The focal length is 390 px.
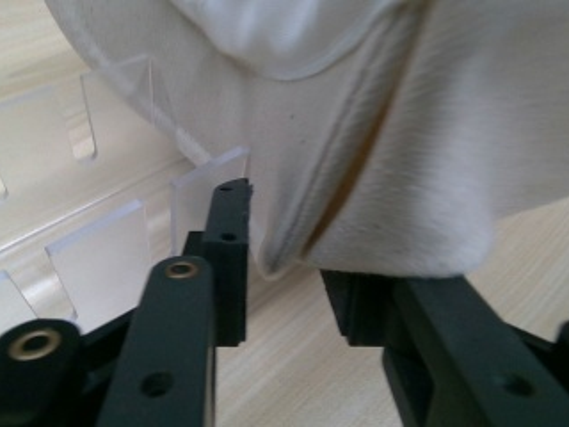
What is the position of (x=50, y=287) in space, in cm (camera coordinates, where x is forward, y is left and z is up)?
(15.8, 10.0, -3.2)

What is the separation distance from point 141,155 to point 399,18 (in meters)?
0.149

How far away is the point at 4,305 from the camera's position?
0.098m

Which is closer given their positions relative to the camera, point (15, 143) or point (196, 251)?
point (196, 251)

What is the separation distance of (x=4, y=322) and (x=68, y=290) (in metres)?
0.018

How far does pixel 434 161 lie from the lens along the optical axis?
0.065m

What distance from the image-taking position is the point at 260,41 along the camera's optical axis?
100 millimetres

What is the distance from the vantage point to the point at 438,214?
6.9 cm

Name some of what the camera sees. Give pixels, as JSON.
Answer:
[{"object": "clear rack", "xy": [15, 233]}]

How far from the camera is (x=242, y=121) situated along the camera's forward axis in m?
0.129

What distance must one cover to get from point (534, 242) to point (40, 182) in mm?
245

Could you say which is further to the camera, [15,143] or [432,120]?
[15,143]

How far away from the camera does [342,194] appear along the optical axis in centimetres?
7.7

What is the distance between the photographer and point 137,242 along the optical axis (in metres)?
0.121

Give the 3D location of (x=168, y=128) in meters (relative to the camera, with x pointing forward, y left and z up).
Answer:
(0.174, 0.054, 0.039)

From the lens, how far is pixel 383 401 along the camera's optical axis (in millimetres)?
156

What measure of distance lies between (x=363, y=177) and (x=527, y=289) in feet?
0.552

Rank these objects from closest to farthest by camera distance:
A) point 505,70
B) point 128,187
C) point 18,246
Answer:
point 505,70
point 18,246
point 128,187
